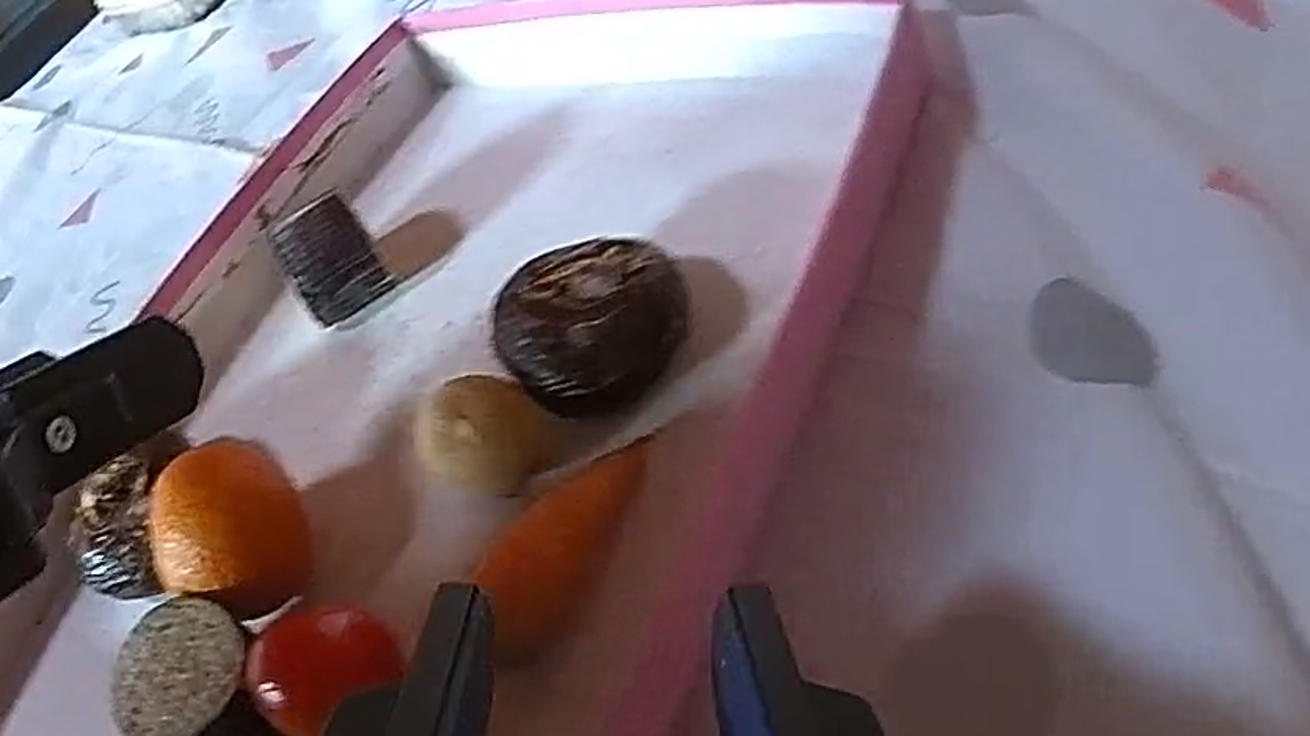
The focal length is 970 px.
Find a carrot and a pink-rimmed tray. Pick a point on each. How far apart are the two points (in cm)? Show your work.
Carrot: pixel (560, 545), depth ≈ 17.5 cm
Pink-rimmed tray: pixel (780, 357), depth ≈ 16.9 cm
Offset across the image ≈ 5.2 cm
Depth offset = 17.5 − 16.9 = 0.6 cm
Straight-line distance = √(offset across the image² + depth offset²) = √(5.2² + 0.6²) = 5.2 cm
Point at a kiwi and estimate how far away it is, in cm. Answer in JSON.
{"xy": [485, 435], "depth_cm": 19.4}
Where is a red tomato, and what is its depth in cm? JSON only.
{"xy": [325, 670], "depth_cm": 16.1}
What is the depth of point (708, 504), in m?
0.152
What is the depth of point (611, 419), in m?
0.206
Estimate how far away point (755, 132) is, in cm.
25.2
